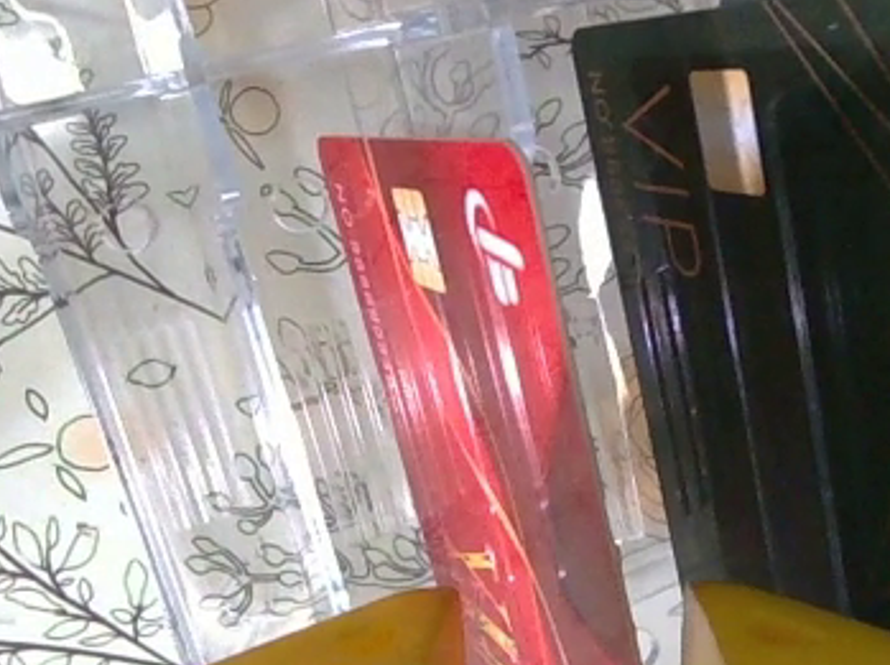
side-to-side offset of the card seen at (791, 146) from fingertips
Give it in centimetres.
Right 1.8 centimetres
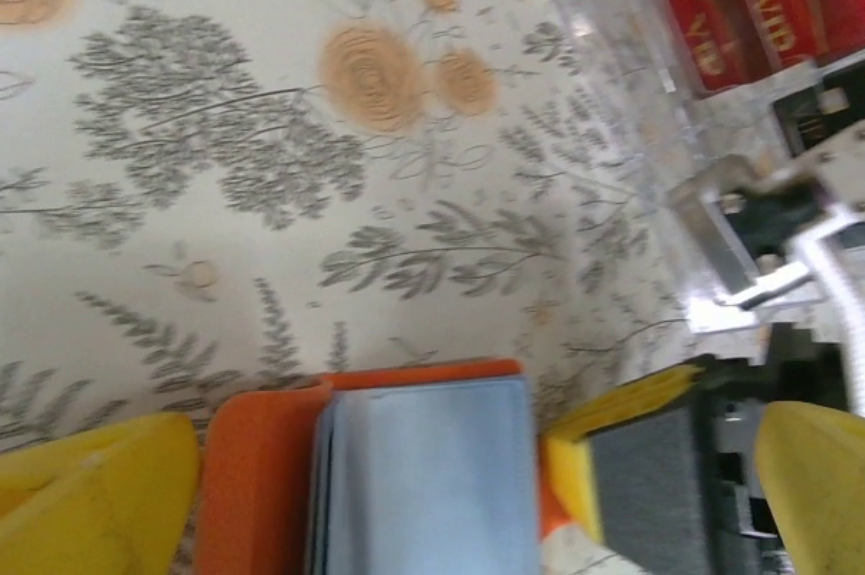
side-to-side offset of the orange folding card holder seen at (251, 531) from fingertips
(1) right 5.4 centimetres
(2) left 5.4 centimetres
(2)
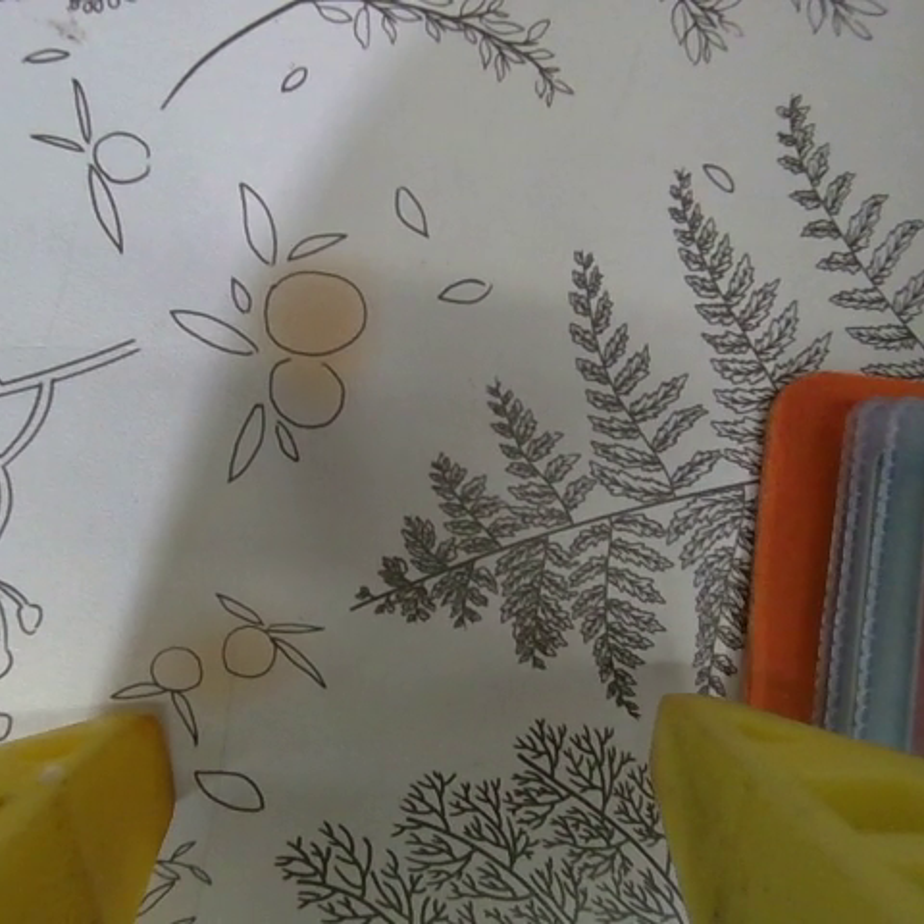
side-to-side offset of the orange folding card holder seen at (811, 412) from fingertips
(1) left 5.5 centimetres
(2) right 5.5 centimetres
(2)
